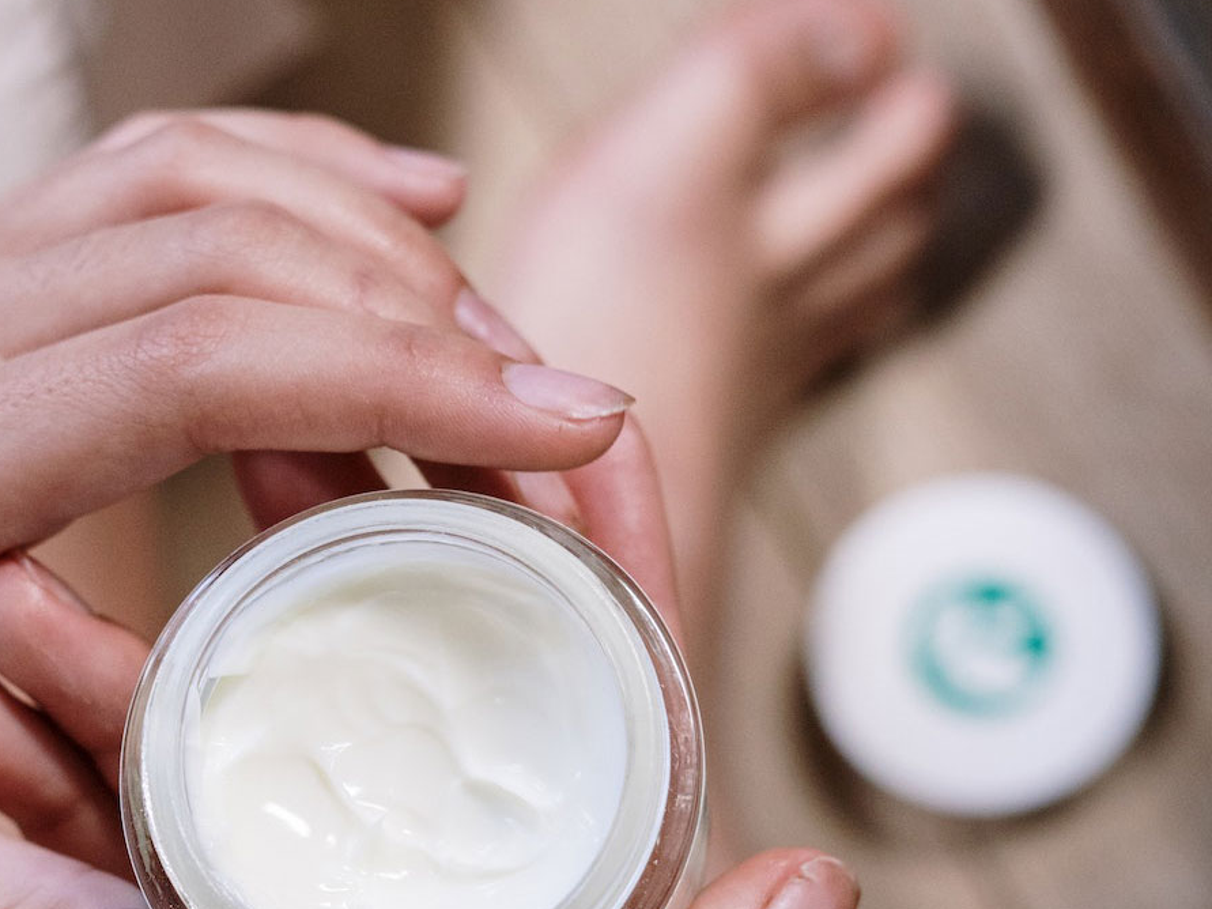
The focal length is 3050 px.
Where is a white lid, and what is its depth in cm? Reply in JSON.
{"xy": [982, 642], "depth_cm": 53.3}
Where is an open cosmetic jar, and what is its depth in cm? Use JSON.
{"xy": [414, 788], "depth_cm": 32.7}
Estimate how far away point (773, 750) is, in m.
0.545
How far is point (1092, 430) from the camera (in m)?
0.554
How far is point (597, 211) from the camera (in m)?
0.530
